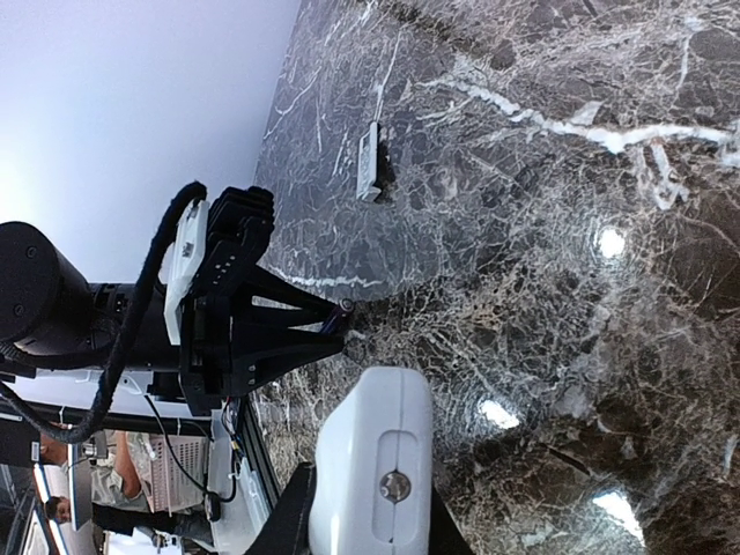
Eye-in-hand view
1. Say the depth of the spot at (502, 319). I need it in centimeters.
Estimated at 14.2 cm.
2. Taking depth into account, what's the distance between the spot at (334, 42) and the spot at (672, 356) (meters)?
Straight line: 0.425 m.
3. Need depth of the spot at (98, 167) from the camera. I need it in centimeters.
Somewhere near 60.2 cm.
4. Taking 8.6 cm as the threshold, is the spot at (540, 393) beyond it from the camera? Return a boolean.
true
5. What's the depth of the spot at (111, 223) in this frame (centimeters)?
Looks like 64.1 cm.
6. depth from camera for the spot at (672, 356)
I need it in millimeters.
81 mm or so.
